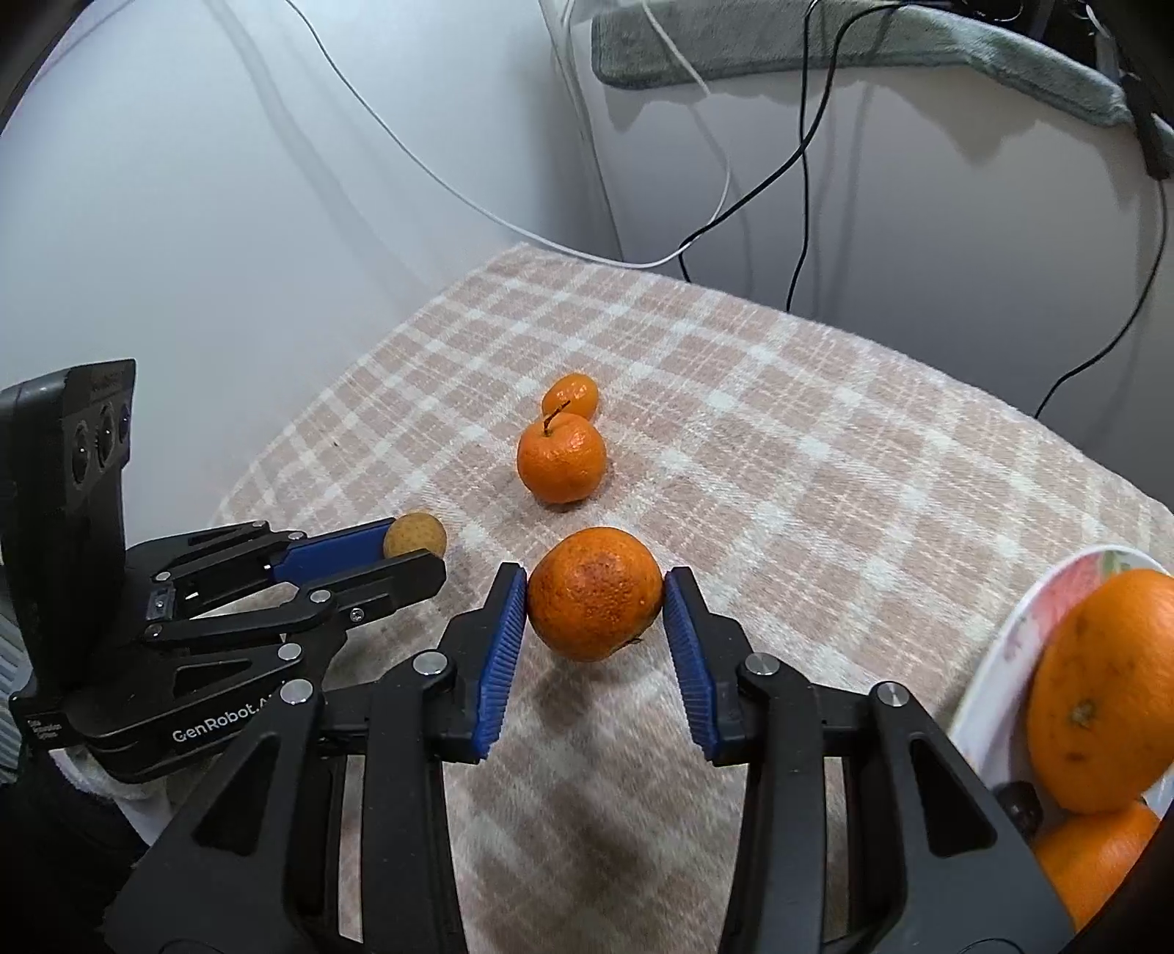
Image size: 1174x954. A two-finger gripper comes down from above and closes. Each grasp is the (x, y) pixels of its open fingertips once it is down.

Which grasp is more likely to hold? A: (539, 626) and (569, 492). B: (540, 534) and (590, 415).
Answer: B

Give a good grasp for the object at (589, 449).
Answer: [[503, 500], [630, 440]]

